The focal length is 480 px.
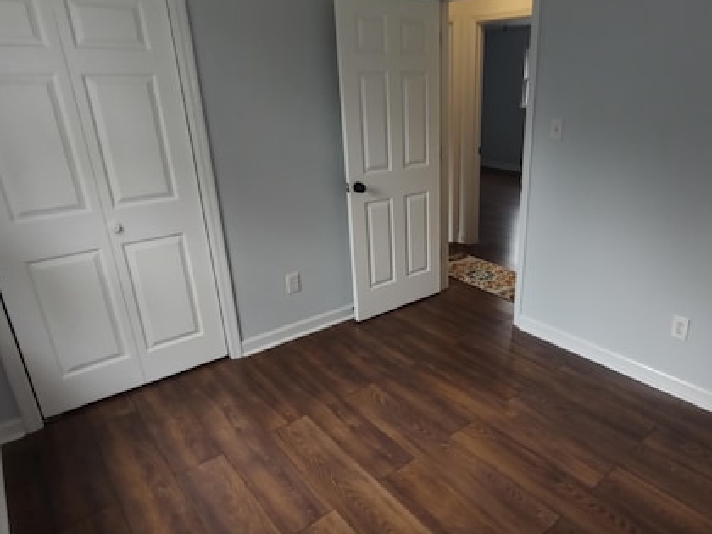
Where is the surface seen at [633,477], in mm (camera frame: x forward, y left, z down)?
(1775, -1118, 847)

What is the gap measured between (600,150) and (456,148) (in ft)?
7.01

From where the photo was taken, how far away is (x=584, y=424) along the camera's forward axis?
2.09m

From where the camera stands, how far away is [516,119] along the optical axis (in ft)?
26.7

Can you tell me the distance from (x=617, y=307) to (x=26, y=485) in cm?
277

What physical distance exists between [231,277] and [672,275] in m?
2.30

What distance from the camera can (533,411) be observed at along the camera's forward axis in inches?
87.2

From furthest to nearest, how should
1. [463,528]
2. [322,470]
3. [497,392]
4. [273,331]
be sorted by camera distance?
[273,331], [497,392], [322,470], [463,528]

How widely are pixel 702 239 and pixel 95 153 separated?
2.74m

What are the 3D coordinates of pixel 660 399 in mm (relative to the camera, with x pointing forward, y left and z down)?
(2195, -1532, 666)

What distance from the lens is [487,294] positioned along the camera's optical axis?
3534mm

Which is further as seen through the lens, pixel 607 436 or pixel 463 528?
pixel 607 436

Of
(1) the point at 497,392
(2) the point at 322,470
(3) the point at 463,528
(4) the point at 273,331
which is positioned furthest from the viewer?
(4) the point at 273,331

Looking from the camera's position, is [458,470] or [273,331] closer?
[458,470]

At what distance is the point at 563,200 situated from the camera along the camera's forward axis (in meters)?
2.52

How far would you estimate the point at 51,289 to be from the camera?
2.35m

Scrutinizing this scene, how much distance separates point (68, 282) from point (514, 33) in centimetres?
783

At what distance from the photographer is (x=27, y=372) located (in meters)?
2.37

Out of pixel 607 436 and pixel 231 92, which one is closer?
pixel 607 436

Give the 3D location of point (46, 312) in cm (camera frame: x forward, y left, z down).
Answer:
(236, 134, 20)

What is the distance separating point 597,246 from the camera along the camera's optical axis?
7.92 ft

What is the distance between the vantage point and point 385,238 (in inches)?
124

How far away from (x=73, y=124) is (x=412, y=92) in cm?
178
